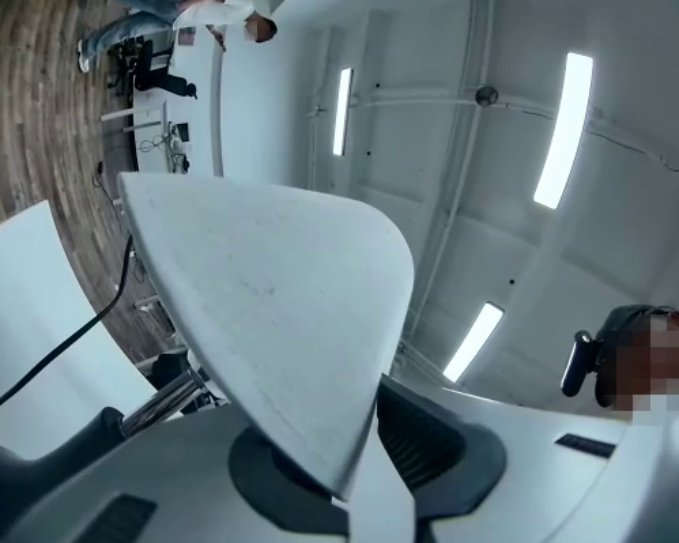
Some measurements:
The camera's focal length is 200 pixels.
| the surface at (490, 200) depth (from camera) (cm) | 195.8 |
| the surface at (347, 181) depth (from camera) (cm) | 336.5 |
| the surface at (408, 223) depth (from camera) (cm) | 290.0 |
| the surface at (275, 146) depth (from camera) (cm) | 345.8 |
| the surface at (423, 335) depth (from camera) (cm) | 332.6 |
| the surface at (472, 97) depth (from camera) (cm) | 164.0 |
